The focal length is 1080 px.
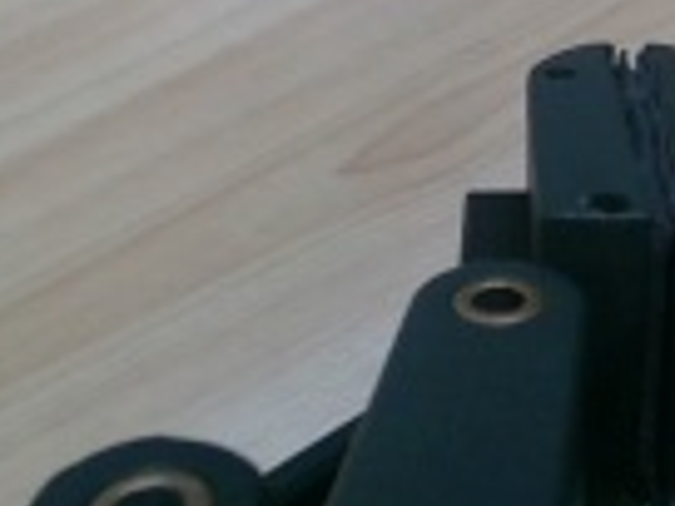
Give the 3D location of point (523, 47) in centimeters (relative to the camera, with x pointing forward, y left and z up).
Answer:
(26.3, -4.6, 5.1)

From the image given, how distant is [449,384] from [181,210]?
19.2 cm

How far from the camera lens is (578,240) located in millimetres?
85

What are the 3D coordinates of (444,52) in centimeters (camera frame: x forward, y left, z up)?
(26.6, -2.7, 5.0)

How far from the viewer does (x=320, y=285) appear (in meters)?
0.244

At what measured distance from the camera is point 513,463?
63 millimetres

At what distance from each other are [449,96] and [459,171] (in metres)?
0.021

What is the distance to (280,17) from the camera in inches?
10.91

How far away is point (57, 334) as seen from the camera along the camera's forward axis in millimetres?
248

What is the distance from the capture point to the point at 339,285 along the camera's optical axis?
0.243 metres

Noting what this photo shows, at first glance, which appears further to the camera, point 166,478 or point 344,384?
point 344,384

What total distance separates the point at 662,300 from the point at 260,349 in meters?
0.159

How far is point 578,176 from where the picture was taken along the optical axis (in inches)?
3.55

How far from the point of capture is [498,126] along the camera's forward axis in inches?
10.01

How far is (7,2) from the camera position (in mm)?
291

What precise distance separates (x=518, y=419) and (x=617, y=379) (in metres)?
0.025

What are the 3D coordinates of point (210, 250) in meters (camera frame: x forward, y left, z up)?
(0.251, 0.027, 0.001)

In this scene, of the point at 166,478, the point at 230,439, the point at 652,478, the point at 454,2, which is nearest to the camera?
the point at 166,478

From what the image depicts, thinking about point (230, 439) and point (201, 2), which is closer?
point (230, 439)

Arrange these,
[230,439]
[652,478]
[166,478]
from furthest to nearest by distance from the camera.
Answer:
[230,439]
[652,478]
[166,478]

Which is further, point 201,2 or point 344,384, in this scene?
point 201,2

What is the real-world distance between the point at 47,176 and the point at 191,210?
1.40 inches

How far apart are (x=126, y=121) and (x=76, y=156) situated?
0.045ft
